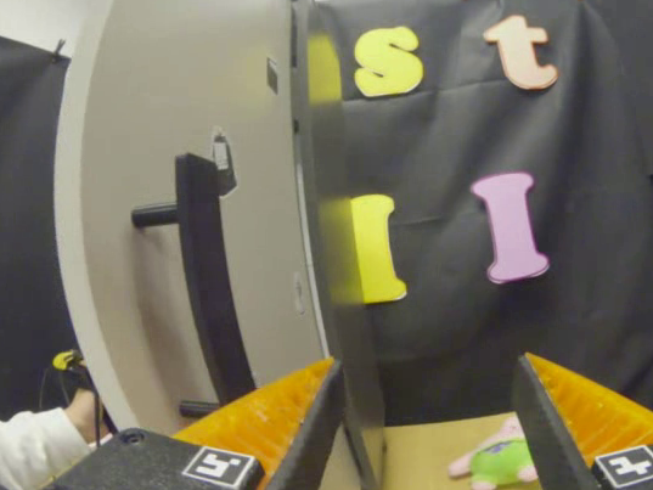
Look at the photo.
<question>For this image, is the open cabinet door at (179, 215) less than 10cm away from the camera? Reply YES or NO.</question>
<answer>NO.</answer>
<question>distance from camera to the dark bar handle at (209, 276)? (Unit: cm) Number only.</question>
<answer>14.3</answer>
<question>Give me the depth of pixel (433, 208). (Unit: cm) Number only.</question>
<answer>90.5</answer>
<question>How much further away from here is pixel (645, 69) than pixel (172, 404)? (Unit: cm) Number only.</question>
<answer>49.2</answer>
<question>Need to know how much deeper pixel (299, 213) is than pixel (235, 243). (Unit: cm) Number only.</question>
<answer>18.8</answer>
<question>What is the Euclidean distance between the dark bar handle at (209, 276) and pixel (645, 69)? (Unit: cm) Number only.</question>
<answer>107.1</answer>
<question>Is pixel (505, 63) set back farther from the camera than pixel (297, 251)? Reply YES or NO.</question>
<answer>YES.</answer>
